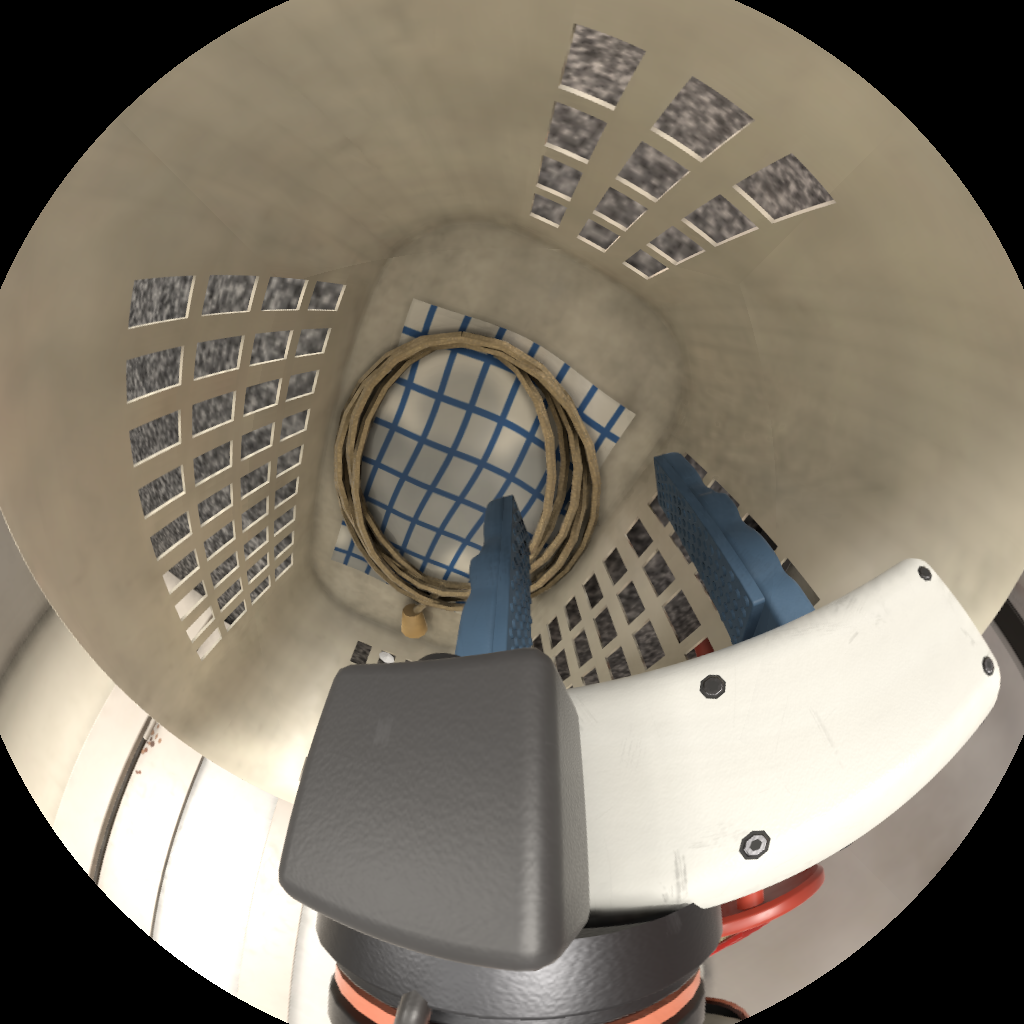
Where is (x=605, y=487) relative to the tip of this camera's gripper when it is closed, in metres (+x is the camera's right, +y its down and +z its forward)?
(0.081, -0.024, 0.162)

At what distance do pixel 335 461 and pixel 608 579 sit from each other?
0.860 feet

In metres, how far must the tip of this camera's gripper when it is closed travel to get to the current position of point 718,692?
0.10

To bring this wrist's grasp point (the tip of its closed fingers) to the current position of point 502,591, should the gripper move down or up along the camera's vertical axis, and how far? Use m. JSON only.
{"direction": "down", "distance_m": 0.020}

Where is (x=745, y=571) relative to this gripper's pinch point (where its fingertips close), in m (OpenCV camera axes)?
(0.050, 0.013, -0.072)

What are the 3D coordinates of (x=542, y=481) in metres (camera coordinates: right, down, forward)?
(0.027, -0.027, 0.297)

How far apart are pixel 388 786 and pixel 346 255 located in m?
0.26

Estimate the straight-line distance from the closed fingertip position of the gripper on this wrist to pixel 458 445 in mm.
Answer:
164

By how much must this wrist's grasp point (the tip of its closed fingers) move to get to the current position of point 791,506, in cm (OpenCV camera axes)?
(15.3, -0.4, 0.7)

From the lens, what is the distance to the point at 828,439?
0.12 metres

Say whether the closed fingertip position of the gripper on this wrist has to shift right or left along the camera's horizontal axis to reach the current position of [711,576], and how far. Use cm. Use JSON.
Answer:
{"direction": "right", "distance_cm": 5.2}

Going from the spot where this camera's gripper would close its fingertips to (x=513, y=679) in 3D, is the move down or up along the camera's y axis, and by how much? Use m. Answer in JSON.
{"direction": "down", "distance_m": 0.016}

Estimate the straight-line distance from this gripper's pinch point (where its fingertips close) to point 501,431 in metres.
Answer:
0.15

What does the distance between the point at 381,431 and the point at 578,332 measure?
7.26 inches

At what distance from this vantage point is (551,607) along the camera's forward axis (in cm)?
35.1

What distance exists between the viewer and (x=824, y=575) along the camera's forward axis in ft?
0.38

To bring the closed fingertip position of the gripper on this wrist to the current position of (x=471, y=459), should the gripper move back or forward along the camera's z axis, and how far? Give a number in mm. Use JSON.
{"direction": "forward", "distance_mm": 151}

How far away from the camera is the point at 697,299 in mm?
159

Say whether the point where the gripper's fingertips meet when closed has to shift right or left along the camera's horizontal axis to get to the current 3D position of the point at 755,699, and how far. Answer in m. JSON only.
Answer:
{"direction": "right", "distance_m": 0.031}

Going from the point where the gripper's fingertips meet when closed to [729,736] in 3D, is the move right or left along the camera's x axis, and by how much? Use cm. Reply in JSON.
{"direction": "right", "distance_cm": 2.6}
